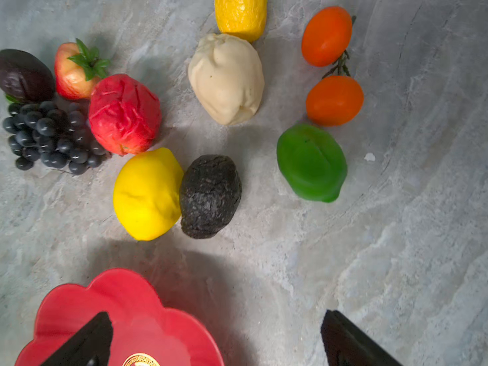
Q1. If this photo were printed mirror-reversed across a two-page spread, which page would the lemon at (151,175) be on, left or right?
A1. right

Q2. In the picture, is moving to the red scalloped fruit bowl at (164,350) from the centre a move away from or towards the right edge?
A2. away from

